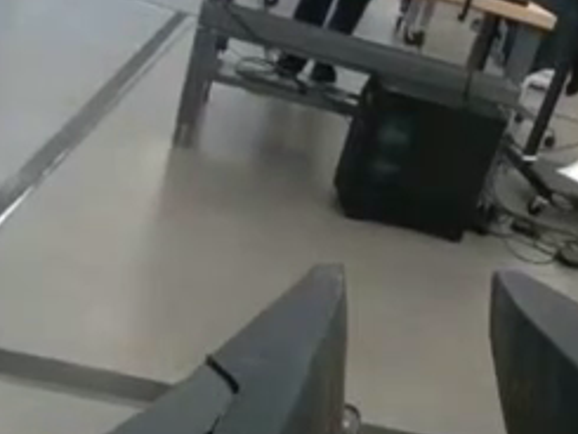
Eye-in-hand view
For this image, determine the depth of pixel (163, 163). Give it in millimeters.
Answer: about 2218 millimeters
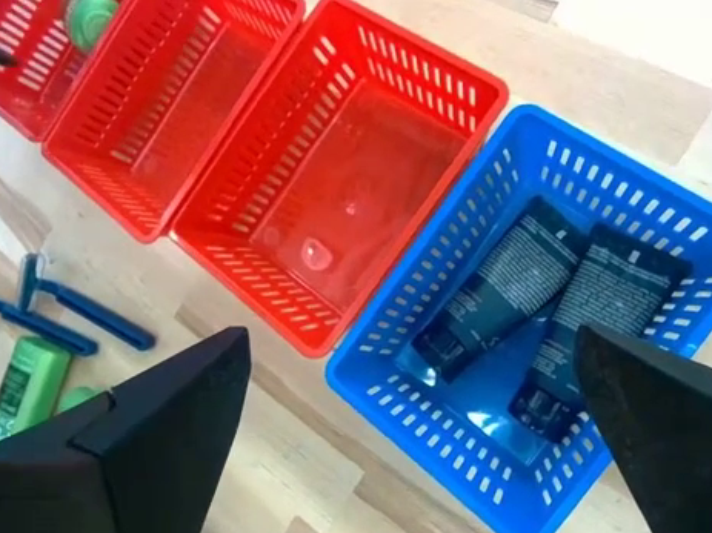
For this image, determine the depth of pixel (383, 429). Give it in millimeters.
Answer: about 218 millimeters
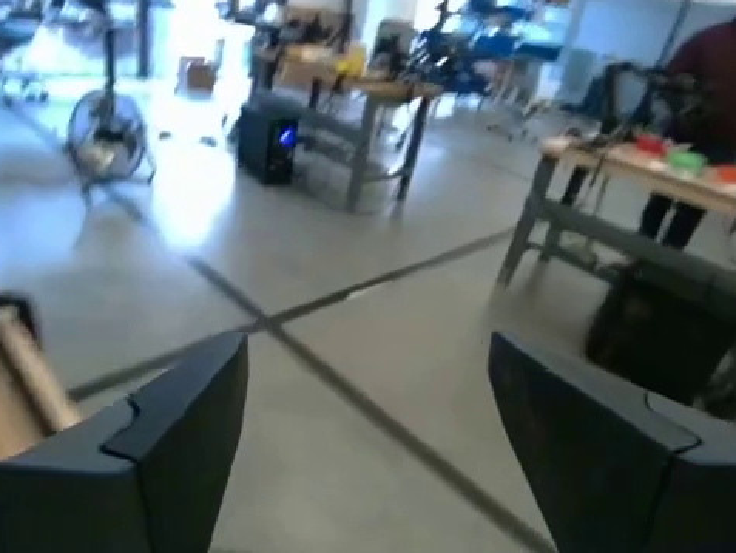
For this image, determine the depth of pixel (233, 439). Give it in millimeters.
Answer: about 94 millimeters
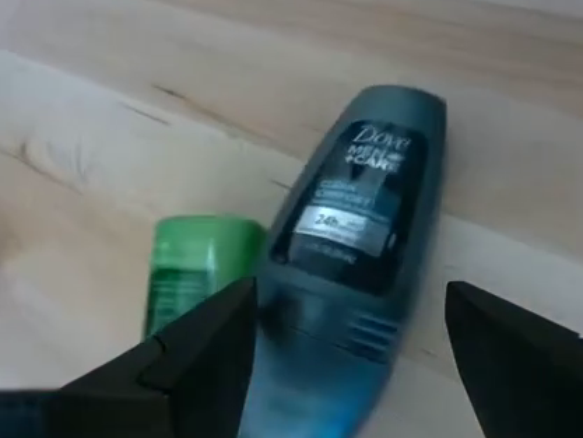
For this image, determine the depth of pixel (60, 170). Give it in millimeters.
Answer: about 183 millimeters
